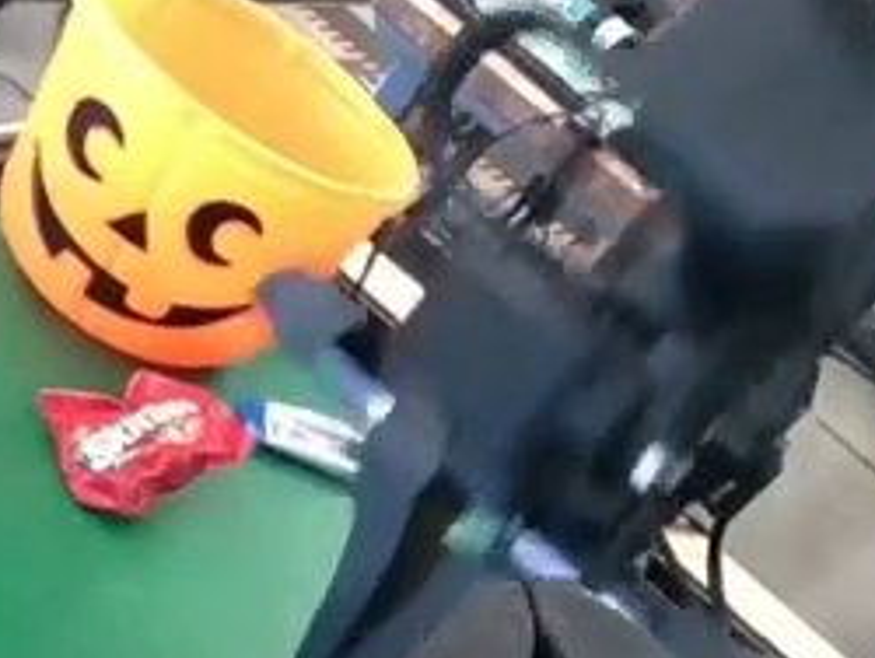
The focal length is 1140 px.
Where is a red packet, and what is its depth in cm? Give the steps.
Position in the image: (148, 439)
Edges: (61, 466), (221, 406)
Size in pixels = √((221 − 61)² + (466 − 406)²) = 171 px
True size ≈ 7.0 cm
Depth = focal length × true size / size in pixels = 1140 × 7.0 / 171 = 46.7 cm
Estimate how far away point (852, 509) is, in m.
3.860
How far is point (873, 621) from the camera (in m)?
3.243
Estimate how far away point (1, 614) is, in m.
0.385
